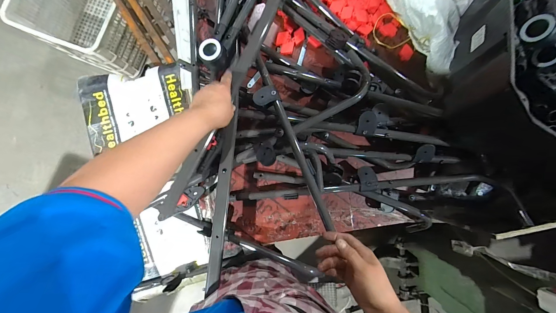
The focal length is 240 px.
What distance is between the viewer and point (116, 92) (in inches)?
30.22

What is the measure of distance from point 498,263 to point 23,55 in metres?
3.02

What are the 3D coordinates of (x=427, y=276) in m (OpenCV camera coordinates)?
(0.953, 0.766, 1.551)

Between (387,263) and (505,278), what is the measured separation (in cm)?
69.2

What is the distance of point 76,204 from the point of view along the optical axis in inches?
9.52

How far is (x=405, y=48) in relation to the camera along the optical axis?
0.71 m

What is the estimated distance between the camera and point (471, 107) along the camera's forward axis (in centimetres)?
50.3

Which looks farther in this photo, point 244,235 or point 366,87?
point 244,235

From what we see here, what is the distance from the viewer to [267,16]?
1.843ft

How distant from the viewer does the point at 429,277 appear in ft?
5.01

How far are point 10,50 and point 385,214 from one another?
95.86 inches

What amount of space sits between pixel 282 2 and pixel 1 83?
6.982 feet

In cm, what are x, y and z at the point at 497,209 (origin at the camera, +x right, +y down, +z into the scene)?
(71.2, 17.0, 78.7)

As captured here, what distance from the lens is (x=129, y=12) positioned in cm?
99.5

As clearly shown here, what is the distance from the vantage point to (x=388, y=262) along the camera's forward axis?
1.69 m

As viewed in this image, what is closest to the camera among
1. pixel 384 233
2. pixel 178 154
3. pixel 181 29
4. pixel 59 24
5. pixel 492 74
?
pixel 178 154

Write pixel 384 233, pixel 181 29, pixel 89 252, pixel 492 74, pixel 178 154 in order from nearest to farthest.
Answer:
1. pixel 89 252
2. pixel 178 154
3. pixel 492 74
4. pixel 181 29
5. pixel 384 233

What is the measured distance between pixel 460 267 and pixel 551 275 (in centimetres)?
52.0

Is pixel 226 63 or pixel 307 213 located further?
pixel 307 213

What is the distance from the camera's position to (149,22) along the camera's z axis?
3.251 feet

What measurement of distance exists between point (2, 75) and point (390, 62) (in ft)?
7.81

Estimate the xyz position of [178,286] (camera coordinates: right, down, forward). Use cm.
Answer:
(-31.1, 40.5, 75.9)

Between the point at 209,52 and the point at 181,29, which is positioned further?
the point at 181,29
